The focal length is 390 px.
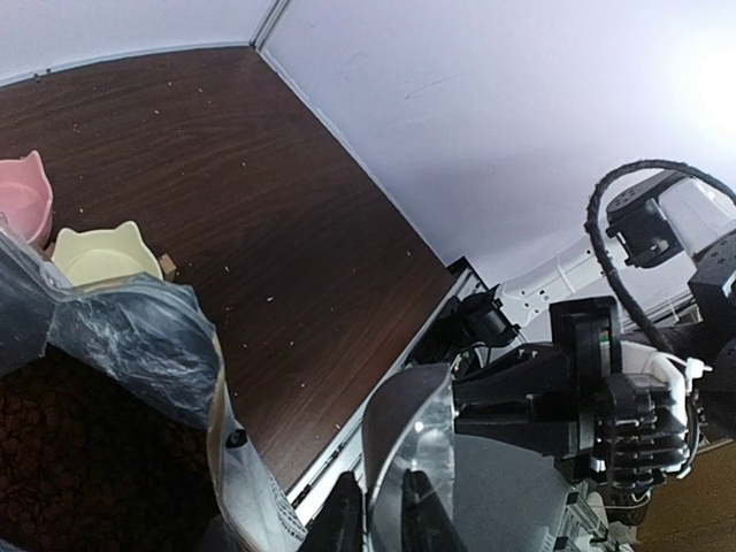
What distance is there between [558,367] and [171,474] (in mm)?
212

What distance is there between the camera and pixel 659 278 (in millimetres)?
607

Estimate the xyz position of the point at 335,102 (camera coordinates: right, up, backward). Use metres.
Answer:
(-0.094, 0.403, -0.780)

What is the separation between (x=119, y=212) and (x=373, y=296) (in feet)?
1.279

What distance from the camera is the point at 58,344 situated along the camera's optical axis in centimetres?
12.8

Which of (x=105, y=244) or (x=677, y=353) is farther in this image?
(x=105, y=244)

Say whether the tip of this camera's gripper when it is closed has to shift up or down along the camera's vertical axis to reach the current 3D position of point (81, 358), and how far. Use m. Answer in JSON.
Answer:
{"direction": "up", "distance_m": 0.023}

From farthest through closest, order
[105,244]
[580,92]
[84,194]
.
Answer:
[580,92], [84,194], [105,244]

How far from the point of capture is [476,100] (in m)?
0.641

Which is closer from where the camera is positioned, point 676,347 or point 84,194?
point 676,347

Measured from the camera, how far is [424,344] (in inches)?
24.36

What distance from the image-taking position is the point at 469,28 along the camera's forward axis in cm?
57.6

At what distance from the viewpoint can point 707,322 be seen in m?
0.185

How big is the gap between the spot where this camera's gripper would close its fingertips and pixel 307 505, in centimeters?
36.0

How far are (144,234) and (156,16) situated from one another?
1.473ft

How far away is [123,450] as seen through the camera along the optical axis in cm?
16.4

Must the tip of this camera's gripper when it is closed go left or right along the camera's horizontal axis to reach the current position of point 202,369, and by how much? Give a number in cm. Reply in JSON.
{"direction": "left", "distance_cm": 6.9}

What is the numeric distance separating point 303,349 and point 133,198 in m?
0.298

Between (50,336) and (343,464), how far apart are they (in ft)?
1.258

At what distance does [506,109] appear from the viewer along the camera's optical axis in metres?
0.622

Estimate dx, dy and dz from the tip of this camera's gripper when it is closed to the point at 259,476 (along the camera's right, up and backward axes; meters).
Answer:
(-0.054, -0.031, -0.059)

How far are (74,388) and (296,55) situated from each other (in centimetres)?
84.1

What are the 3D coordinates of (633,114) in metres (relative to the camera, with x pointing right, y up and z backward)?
(0.431, 0.292, -0.513)

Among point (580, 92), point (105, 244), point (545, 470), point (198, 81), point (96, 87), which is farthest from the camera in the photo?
point (545, 470)

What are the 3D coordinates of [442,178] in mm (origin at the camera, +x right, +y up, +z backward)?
(128, 217, -749)

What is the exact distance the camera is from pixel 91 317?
12.6 centimetres
